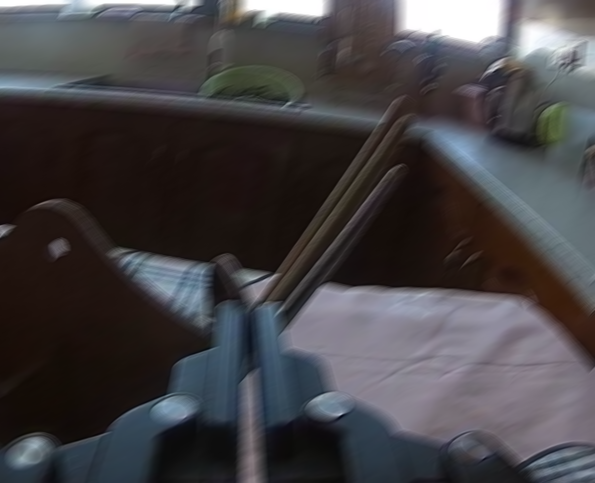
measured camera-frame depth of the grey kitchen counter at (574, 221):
0.672 meters.
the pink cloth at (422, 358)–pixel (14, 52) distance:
2.146 meters.
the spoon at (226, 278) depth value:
0.144 meters.
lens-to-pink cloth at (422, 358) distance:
0.402 meters.
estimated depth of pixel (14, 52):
1.725 meters.
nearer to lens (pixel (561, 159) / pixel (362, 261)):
Pixel (561, 159).
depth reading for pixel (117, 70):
1.730 meters.
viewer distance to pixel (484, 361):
0.400 meters.
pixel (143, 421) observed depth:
0.072 meters.
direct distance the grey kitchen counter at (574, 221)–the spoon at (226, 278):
0.714 meters.
